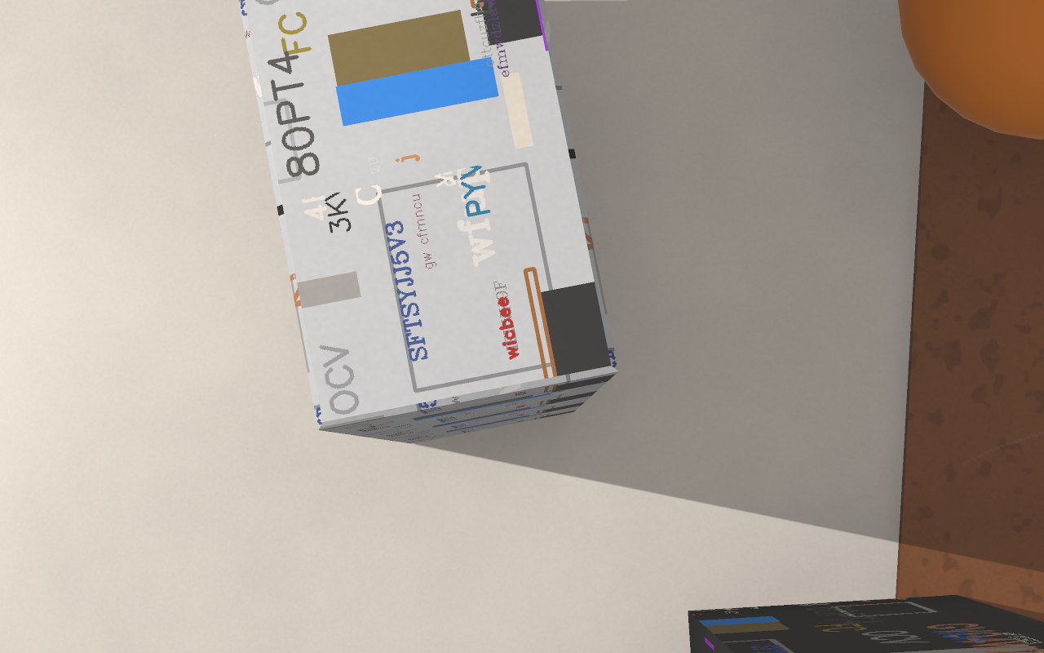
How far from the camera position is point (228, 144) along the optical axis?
37.9 centimetres

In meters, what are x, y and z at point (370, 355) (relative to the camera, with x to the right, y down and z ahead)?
(-0.018, 0.003, 0.201)

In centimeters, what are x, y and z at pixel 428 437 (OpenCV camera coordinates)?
(-1.9, 2.3, 35.0)

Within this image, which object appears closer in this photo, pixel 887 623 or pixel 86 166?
pixel 887 623

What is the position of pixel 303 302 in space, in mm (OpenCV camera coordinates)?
(-26, -3, 202)

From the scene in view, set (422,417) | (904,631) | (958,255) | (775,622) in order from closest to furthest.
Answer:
1. (422,417)
2. (904,631)
3. (775,622)
4. (958,255)

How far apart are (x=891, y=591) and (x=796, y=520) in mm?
26

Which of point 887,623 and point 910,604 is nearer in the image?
point 887,623

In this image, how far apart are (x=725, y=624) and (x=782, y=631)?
21mm

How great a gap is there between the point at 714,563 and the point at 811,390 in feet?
0.145

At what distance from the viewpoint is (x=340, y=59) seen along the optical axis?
20.4cm

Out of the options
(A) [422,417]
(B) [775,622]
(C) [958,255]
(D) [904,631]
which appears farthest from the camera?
(C) [958,255]

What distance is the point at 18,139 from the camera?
0.379m

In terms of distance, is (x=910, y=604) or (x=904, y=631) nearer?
(x=904, y=631)

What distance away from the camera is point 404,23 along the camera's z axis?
20.5 cm

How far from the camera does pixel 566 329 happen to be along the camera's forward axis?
0.662 feet

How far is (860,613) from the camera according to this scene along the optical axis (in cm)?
34.0

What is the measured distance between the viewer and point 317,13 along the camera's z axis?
205 millimetres

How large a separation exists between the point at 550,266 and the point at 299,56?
4.0 centimetres

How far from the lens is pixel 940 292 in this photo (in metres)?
0.374

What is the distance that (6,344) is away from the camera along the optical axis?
0.375 m

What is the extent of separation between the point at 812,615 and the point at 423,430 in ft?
0.333

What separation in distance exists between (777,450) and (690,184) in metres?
0.063
